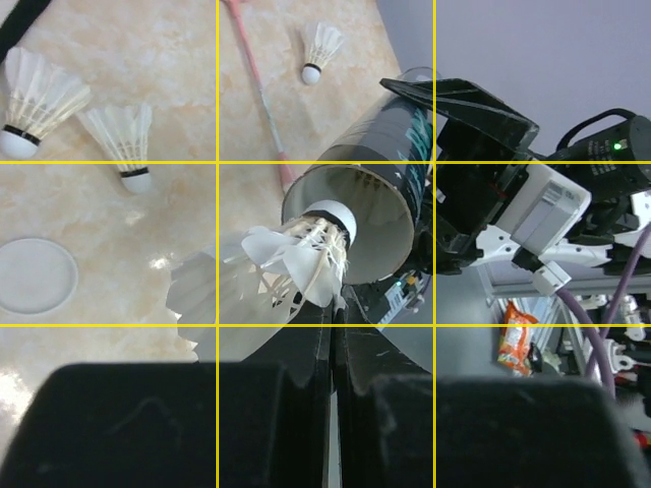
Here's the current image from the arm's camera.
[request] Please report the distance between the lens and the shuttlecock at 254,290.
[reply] Maybe 13.6 centimetres.
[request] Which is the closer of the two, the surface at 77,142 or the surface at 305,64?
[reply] The surface at 77,142 is closer to the camera.
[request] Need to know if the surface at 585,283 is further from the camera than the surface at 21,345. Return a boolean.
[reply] true
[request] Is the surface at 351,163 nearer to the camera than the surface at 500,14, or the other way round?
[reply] The surface at 351,163 is nearer the lens.
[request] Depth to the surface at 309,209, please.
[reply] Somewhere near 16.8 centimetres.
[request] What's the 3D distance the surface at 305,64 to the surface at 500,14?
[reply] About 38.7 centimetres, straight-line.
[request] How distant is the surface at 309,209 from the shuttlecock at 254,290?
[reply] approx 4.7 centimetres
